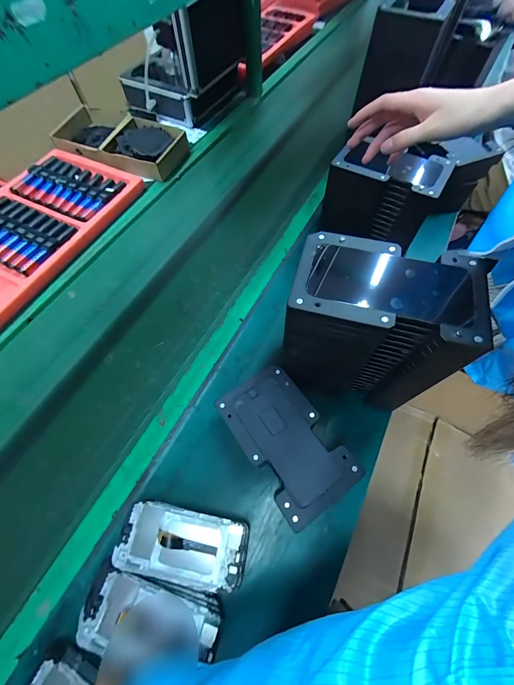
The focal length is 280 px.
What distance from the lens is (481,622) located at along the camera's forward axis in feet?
0.47

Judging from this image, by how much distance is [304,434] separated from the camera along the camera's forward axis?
14.86 inches

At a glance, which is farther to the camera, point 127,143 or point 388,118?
point 127,143

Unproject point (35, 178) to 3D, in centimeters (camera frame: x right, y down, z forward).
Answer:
(-54.8, -40.6, 68.9)

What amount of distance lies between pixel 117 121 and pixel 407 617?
3.721 feet

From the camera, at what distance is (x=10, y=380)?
508 millimetres

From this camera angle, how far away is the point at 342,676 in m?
0.17

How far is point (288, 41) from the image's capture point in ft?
3.57

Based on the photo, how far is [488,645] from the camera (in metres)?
0.14

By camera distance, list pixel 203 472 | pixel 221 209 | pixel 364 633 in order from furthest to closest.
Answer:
1. pixel 221 209
2. pixel 203 472
3. pixel 364 633

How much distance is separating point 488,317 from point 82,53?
37.3 cm

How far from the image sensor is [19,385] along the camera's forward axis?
505 mm

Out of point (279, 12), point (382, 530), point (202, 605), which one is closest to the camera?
point (202, 605)

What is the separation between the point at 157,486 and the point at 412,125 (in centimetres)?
58.1

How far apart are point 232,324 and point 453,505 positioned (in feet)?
1.74

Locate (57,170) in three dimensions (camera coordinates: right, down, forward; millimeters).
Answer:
(-502, -434, 702)

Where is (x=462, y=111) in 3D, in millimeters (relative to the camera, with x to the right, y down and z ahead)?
(218, -244, 295)

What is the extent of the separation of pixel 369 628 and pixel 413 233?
0.55 metres

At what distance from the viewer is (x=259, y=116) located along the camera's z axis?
3.010 feet

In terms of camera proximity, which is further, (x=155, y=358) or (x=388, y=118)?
(x=155, y=358)

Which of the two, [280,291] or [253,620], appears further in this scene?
[280,291]

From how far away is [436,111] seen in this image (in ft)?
1.01

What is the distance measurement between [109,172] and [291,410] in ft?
2.42
